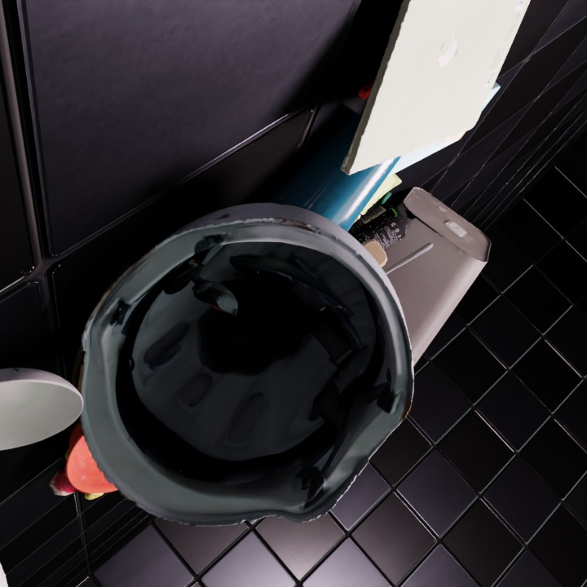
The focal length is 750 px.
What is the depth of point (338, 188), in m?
0.630
